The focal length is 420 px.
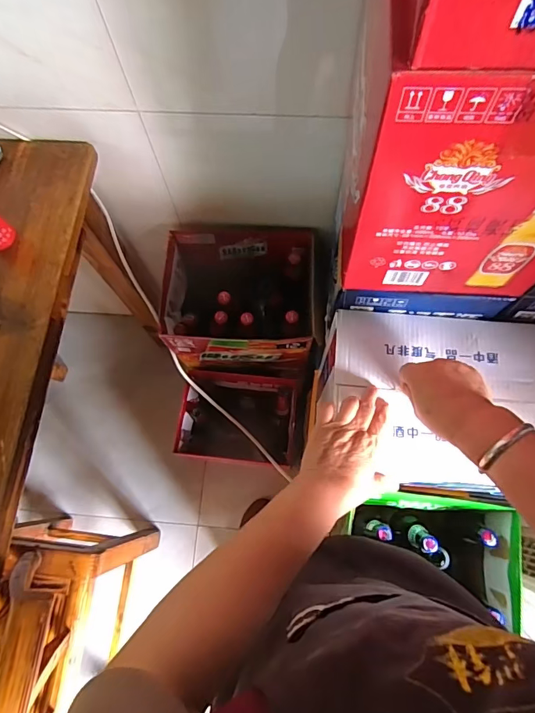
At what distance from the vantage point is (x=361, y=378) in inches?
20.96

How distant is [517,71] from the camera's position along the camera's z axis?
24.3 centimetres

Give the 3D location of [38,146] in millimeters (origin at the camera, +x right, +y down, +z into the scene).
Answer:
(-360, -331, 661)

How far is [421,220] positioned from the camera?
0.376 metres

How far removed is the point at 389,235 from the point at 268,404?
870 millimetres

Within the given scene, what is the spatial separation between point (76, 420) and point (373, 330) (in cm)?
100.8

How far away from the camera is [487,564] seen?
774 mm

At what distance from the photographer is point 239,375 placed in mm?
1025

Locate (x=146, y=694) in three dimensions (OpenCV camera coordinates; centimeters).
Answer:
(-7.6, 21.4, 26.6)

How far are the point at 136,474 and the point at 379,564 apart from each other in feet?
2.555

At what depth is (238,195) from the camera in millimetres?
804

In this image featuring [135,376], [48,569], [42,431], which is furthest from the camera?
[135,376]

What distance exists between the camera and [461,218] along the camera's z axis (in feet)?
1.206

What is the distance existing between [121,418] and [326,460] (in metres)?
0.976

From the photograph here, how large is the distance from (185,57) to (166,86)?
0.156ft

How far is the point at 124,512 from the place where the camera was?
1183 mm

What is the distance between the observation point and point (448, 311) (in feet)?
1.782

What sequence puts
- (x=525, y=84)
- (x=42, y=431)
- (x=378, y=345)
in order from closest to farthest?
(x=525, y=84) < (x=378, y=345) < (x=42, y=431)

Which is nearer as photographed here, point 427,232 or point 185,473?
point 427,232

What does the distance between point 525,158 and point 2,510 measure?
64.7cm

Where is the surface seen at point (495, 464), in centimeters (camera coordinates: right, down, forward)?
(20.1, 9.5, 37.0)

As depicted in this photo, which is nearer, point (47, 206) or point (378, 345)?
point (378, 345)

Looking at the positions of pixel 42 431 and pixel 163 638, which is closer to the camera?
pixel 163 638
